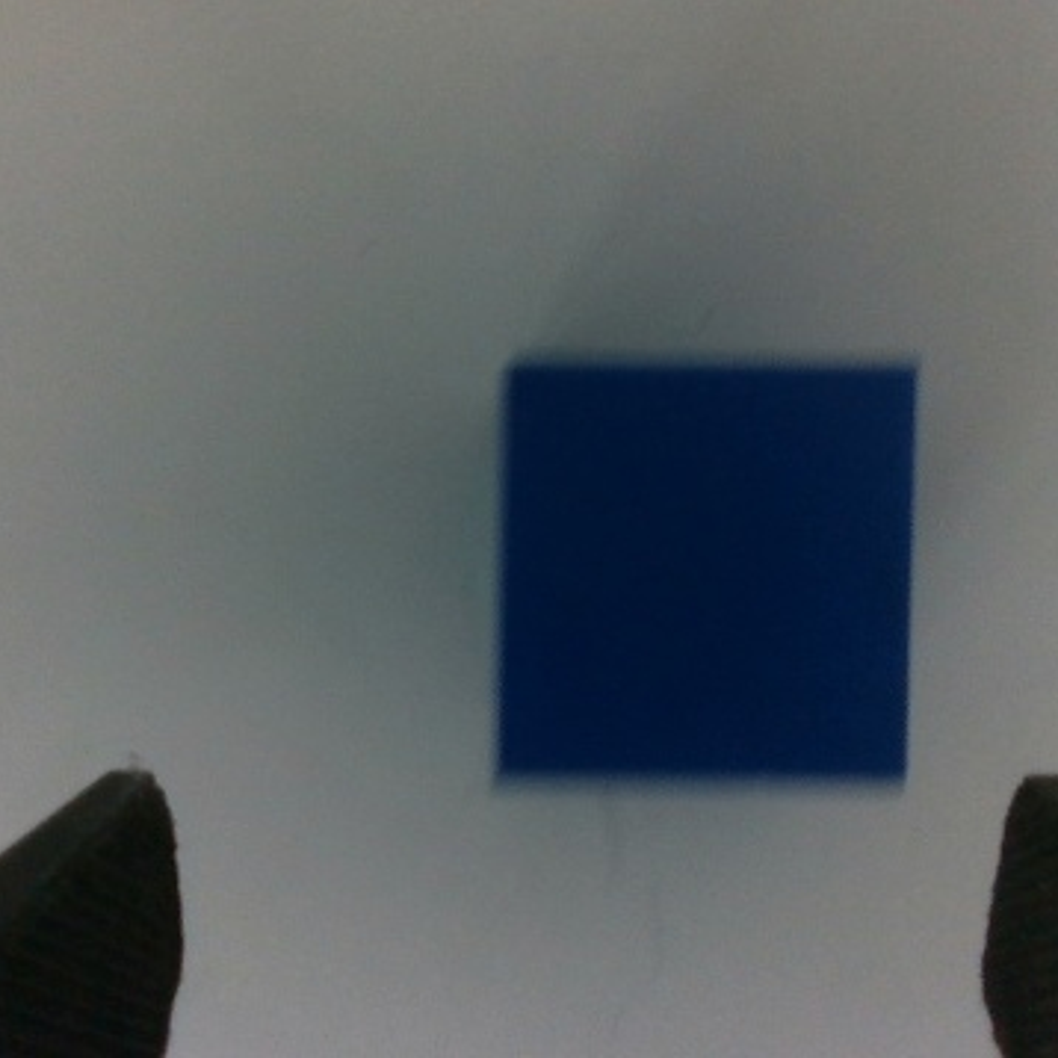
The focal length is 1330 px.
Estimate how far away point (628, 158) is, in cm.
20.8
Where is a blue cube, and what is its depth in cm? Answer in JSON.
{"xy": [707, 483], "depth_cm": 18.2}
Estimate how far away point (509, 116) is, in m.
0.21
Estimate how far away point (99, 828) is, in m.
0.10
